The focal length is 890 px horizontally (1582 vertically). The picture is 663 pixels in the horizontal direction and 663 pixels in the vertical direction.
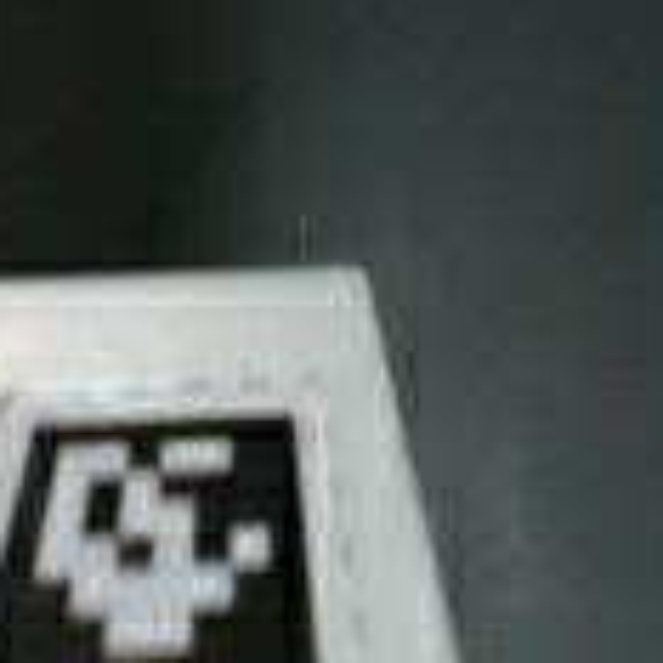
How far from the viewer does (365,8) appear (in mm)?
127

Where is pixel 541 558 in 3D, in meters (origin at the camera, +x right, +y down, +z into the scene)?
(0.034, 0.021, 0.154)

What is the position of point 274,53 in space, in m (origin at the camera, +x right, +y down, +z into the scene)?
(-0.008, -0.022, 0.127)

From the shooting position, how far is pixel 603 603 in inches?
6.19

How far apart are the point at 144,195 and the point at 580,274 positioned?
67mm

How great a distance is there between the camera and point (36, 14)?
0.399ft

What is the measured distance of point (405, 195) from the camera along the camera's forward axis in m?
0.135

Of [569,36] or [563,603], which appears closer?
[569,36]

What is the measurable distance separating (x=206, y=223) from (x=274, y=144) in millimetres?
12

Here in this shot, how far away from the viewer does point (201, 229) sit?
132 mm

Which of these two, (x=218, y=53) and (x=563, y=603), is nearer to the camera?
(x=218, y=53)

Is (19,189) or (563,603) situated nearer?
(19,189)

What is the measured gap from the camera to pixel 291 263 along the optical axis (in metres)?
0.135

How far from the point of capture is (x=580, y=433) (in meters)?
0.149

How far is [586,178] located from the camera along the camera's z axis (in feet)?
0.453

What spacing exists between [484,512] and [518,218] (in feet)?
0.095

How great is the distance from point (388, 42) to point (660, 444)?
0.196 feet

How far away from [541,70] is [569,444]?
3.6 centimetres

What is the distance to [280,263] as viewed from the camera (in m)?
0.135

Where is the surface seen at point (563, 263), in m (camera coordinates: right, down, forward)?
(0.035, -0.006, 0.141)
